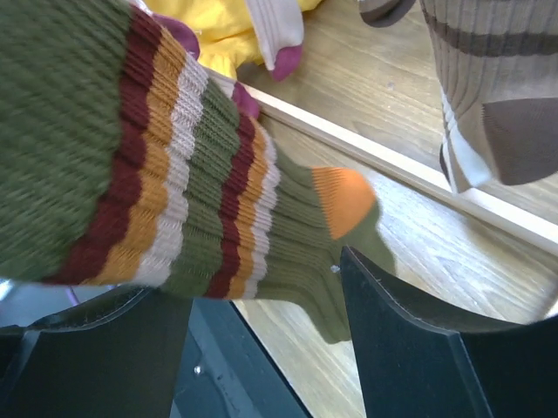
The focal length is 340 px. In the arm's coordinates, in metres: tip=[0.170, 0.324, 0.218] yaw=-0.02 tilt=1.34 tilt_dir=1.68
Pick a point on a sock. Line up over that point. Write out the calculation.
Sock: pixel (277, 38)
Spot straight below the gripper: (386, 313)
Error right in the picture ≈ -0.066 m
Error up in the picture ≈ 0.320 m
Picture right, in the arm's axes = (cos(yaw), sin(yaw)) = (cos(-0.02), sin(-0.02)) = (1.000, -0.020)
Picture up, in the arm's axes = (-sin(yaw), cos(yaw)) = (0.020, 1.000)
Move = error right × picture right + error up × picture up = -0.066 × (1.000, -0.020) + 0.320 × (0.020, 1.000) = (-0.060, 0.321) m
New position = tip + move = (0.170, 0.324) + (-0.060, 0.321) = (0.110, 0.645) m
Length of the move = √((-0.060)² + 0.321²) = 0.327 m
Lined up already (within 0.02 m)? 0.327 ≥ 0.02, so no
